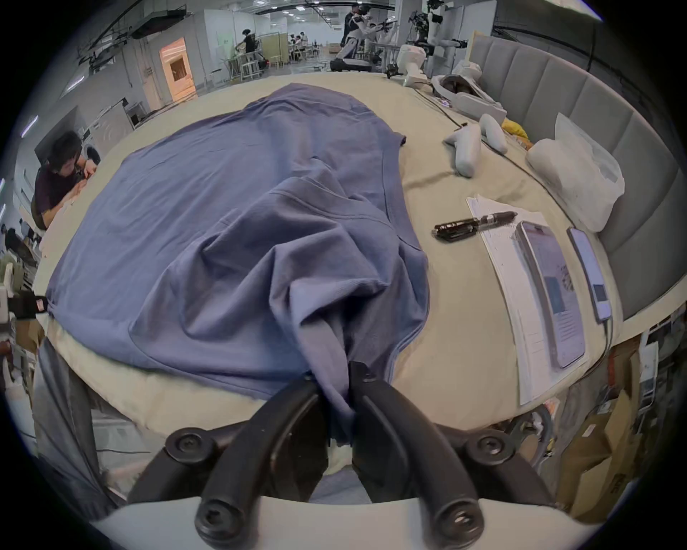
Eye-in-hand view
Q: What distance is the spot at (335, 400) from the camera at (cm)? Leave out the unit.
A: 7.9
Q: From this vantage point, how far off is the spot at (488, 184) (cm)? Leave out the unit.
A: 21.1
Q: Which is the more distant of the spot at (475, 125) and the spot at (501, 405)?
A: spot at (475, 125)
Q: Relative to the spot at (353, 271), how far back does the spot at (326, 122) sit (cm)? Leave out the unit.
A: 14.1
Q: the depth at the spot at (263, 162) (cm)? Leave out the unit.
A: 20.6
